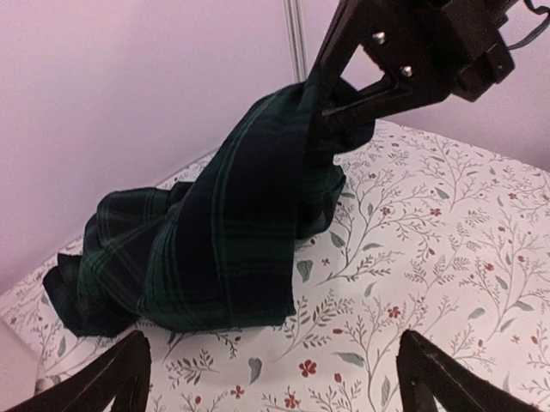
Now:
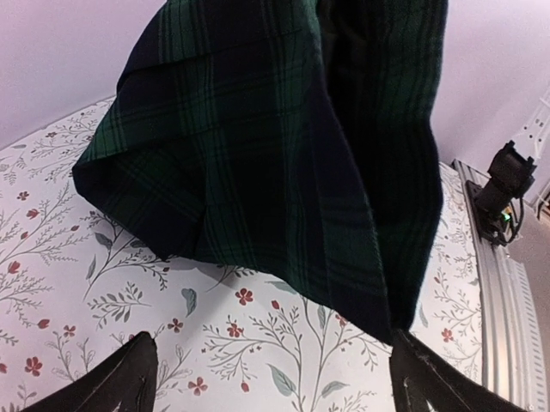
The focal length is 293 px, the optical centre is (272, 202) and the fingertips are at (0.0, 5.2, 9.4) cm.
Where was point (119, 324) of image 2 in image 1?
[189, 387]
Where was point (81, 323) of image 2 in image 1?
[158, 381]
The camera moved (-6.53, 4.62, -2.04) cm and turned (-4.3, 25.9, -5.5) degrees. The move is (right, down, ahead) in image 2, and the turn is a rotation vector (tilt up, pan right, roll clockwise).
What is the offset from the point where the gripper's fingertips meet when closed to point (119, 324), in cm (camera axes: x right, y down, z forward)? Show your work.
Match in image 1: (189, 387)
Lens distortion: large, but it mostly cancels out here
With the camera's turn undone = (189, 387) rotated by (4.3, -25.9, 5.5) degrees = (-3, 388)
Shift in x = -3 - 119 = -122 px
Pixels from centre = -3 - 272 = -275 px
Depth = (focal length × move right - pixels from centre × move ahead) / shift = (293 × (-6.53) - (-275) × (-2.04)) / (-122) = (-1913.29 - 561) / (-122) = -2474.29 / (-122) = 20.3 cm
Right of the camera ≈ -12.5 cm
Down from the camera ≈ 10.0 cm
Offset = (right, down, depth) - fingertips = (-12.5, 10.0, 20.3) - (0.0, 5.2, 9.4) = (-12.5, 4.8, 10.9) cm
Would closing now pinch that exact spot? no
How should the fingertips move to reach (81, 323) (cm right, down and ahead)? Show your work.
Match in image 1: (158, 381)
Lens distortion: large, but it mostly cancels out here
With the camera's turn undone = (158, 381) rotated by (4.3, -25.9, 5.5) degrees = (-56, 389)
Shift in x = -56 - 81 = -137 px
Pixels from centre = -56 - 272 = -328 px
Depth = (focal length × move right - pixels from centre × move ahead) / shift = (293 × (-6.53) - (-328) × (-2.04)) / (-137) = (-1913.29 - 669.12) / (-137) = -2582.41 / (-137) = 18.8 cm
Right of the camera ≈ -15.4 cm
Down from the camera ≈ 9.8 cm
Offset = (right, down, depth) - fingertips = (-15.4, 9.8, 18.8) - (0.0, 5.2, 9.4) = (-15.4, 4.6, 9.4) cm
Would closing now pinch that exact spot? no
